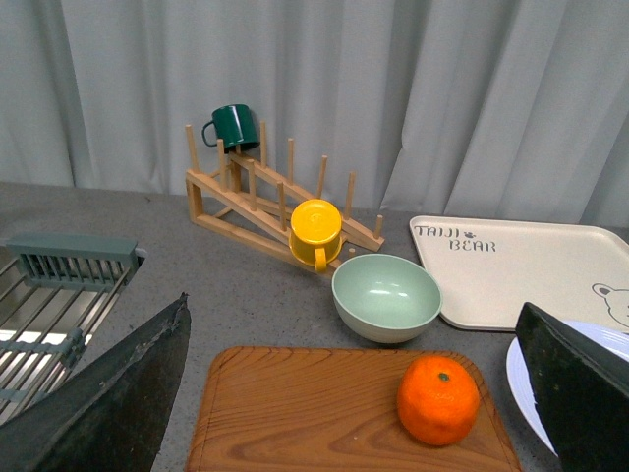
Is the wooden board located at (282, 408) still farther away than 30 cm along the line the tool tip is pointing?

no

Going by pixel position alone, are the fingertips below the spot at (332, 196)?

yes

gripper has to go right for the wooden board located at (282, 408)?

no

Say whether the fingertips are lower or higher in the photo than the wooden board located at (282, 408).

higher

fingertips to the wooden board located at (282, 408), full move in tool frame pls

left 4.2 cm, down 27.6 cm and forward 17.8 cm

